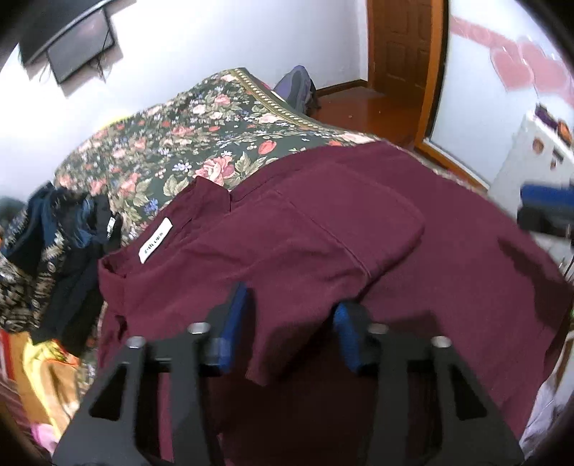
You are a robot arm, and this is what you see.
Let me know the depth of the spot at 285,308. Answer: The camera is 11 cm from the spot at 285,308.
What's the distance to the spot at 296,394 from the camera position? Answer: It's roughly 10 cm from the lens.
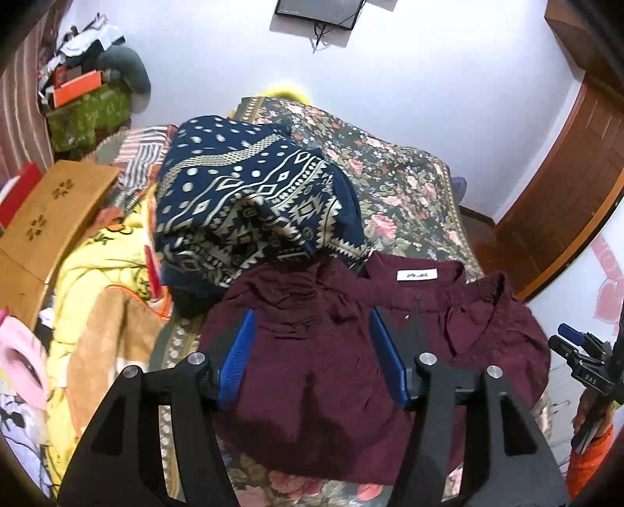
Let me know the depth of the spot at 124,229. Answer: The camera is 30 cm from the spot at 124,229.
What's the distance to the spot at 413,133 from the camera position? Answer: It's roughly 133 cm from the lens.
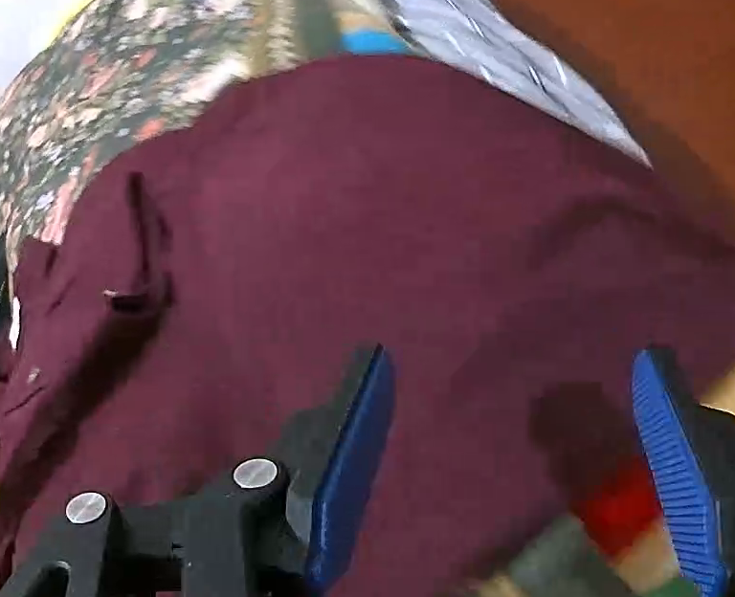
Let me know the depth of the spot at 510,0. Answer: The camera is 97 cm from the spot at 510,0.
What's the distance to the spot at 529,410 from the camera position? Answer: It's roughly 16 cm from the lens.
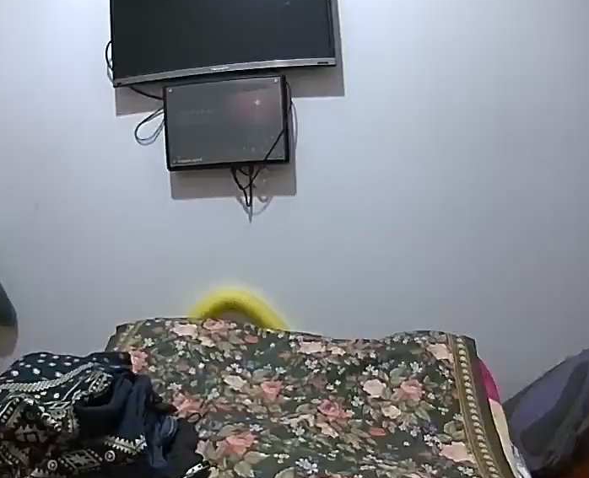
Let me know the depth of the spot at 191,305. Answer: The camera is 179 cm from the spot at 191,305.
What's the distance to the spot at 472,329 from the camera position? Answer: It's roughly 174 cm from the lens.
